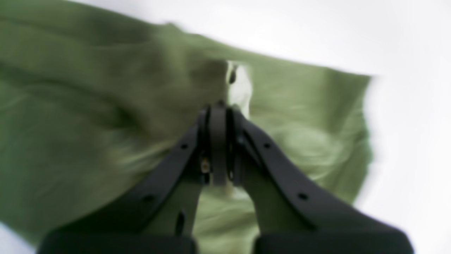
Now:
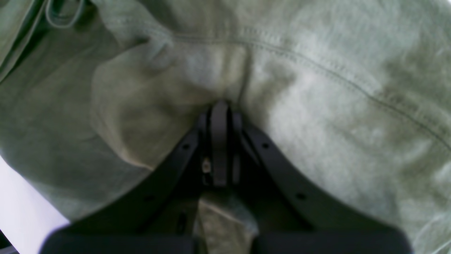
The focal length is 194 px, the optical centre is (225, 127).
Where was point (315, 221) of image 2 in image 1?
on the gripper
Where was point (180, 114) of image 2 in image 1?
[96, 164]
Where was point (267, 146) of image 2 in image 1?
on the gripper
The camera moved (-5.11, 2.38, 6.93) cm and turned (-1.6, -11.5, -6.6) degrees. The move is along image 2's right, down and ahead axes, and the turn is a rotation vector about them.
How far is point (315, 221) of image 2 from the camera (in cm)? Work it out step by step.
Match in image 1: it moves with the camera, so can't triangulate
Depth by eye ≈ 4.8 cm
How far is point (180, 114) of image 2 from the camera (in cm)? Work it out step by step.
Match in image 1: (96, 164)
Lens distortion: small
Without the rotation = (96, 164) rotated by (1.6, 11.5, 6.6) degrees = (144, 144)
Parallax in x = 144 - 180 = -36 px
Pixels from centre = 144 - 225 = -81 px
Depth = (focal length * move right - pixels from centre * move ahead) / parallax = (194 * (-5.11) - (-81) * 6.93) / (-36) = (-991.34 - (-561.33)) / (-36) = -430.01 / (-36) = 11.9 cm
